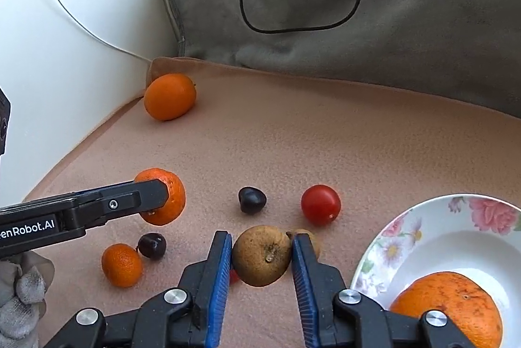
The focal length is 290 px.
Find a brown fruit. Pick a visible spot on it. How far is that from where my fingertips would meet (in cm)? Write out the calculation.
Where the fingertips would meet: at (260, 248), depth ~ 12.9 cm
Brown fruit: at (262, 247), depth ~ 11.4 cm
Forward = object depth - fingertip depth = 11.4 - 12.9 = -1.5 cm
Right of the fingertips ~ 0.1 cm
Down from the fingertips ~ -0.5 cm
Total distance = sqrt(forward**2 + right**2 + down**2) = sqrt((-1.5)**2 + 0.1**2 + (-0.5)**2) = 1.6 cm
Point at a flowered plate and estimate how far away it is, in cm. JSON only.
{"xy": [478, 236], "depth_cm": 17.2}
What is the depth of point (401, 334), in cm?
6.4
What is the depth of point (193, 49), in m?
0.471
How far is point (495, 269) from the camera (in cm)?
15.5
